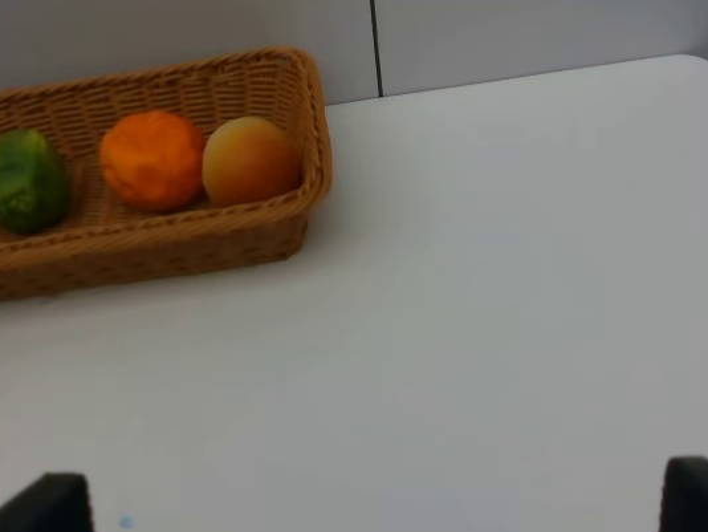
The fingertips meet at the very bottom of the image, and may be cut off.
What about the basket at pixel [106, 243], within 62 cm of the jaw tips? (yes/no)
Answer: yes
